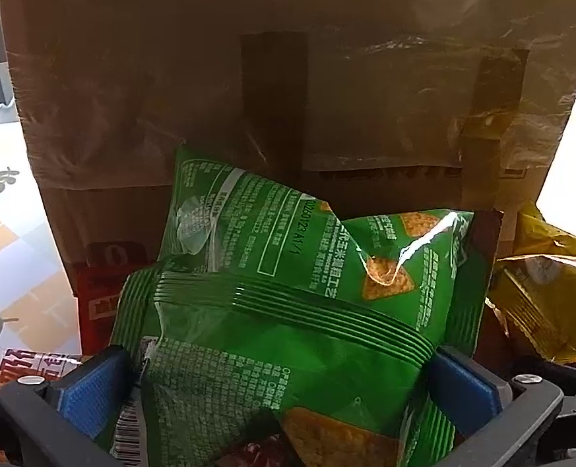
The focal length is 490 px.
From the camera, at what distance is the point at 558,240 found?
0.25 m

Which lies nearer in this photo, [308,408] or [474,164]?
[308,408]

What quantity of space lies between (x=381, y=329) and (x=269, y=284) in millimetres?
32

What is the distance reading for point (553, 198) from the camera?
1.329ft

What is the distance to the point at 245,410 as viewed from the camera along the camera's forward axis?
0.12 metres

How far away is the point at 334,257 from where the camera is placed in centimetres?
13.0

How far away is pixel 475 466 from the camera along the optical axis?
68mm

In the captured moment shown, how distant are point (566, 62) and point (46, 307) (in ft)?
1.10

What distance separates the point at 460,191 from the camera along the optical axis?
0.862 ft

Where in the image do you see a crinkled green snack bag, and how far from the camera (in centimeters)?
(288, 350), 12.0 centimeters

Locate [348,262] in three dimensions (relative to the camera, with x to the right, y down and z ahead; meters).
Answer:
(0.016, 0.008, 0.131)

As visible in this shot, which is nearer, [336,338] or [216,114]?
[336,338]

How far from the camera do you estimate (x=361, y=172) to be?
25.0 cm

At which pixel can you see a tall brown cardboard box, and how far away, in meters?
(295, 53), 0.204 meters

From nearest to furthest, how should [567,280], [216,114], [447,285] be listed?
[447,285] → [567,280] → [216,114]

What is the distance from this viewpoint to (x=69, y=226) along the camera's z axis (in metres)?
0.26

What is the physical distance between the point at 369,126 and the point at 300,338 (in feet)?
0.46

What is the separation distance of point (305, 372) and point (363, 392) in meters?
0.02

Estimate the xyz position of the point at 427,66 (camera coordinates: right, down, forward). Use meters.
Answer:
(0.065, -0.077, 0.213)
